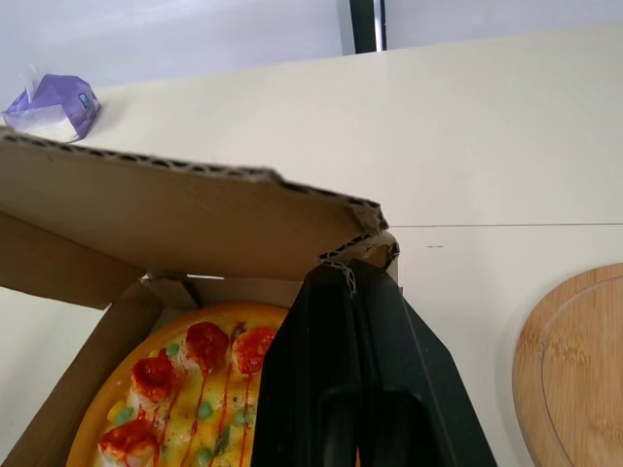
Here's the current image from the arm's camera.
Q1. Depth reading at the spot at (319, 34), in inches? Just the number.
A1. 27.4

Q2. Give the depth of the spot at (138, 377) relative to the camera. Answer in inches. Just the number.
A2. 9.1

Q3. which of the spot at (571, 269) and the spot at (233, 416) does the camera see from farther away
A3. spot at (571, 269)

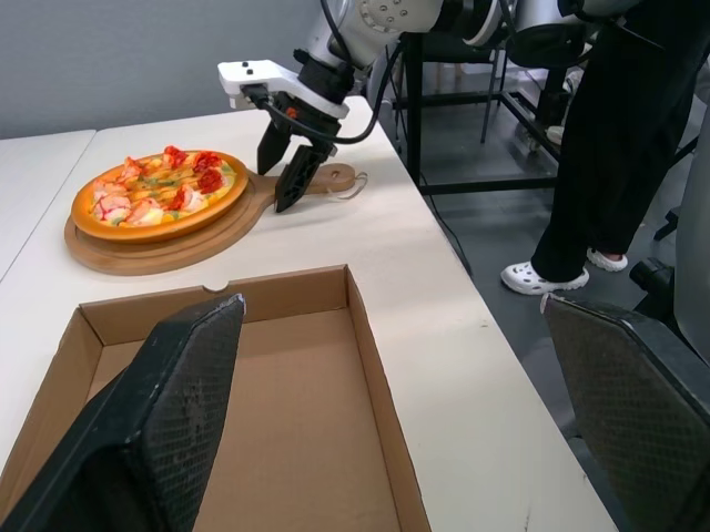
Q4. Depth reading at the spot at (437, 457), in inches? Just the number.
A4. 9.7

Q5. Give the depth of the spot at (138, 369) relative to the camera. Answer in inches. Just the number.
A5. 2.6

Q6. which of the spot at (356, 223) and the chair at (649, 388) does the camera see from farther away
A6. spot at (356, 223)

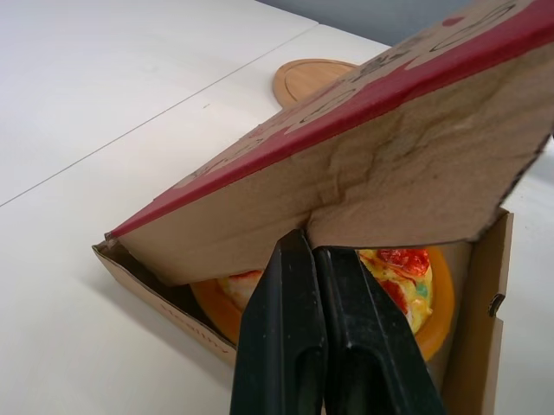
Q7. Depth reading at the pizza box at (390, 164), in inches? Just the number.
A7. 2.7

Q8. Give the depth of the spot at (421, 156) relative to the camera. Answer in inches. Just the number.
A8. 2.5

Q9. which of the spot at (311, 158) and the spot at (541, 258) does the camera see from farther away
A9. spot at (541, 258)

